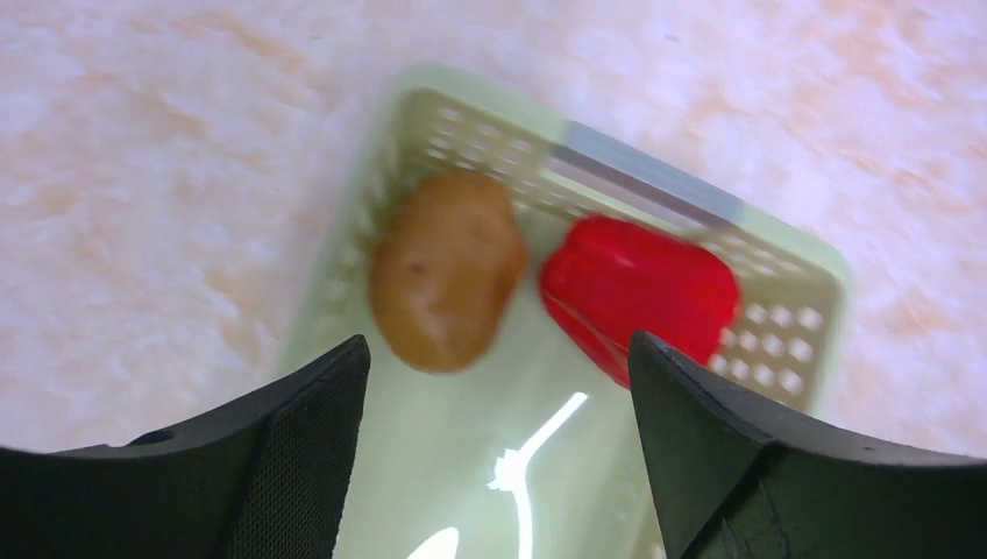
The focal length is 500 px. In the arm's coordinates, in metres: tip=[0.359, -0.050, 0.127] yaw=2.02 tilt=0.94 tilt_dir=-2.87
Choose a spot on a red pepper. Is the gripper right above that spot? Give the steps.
Red pepper: at (632, 280)
Going straight down, the gripper lands at: (464, 332)
Gap right in the image ≈ 0.072 m
Gap up in the image ≈ 0.023 m
Image right, in the arm's axes = (cos(yaw), sin(yaw)) = (cos(2.02), sin(2.02)) = (-0.434, 0.901)
Image up, in the arm's axes = (-sin(yaw), cos(yaw)) = (-0.901, -0.434)
Move = gap right × image right + gap up × image up = 0.072 × (-0.434, 0.901) + 0.023 × (-0.901, -0.434) = (-0.052, 0.055) m
Goal = tip + move = (0.359, -0.050) + (-0.052, 0.055) = (0.307, 0.005) m
Length of the move = √((-0.052)² + 0.055²) = 0.076 m
Lined up (within 0.02 m)? 0.076 ≥ 0.02, so no
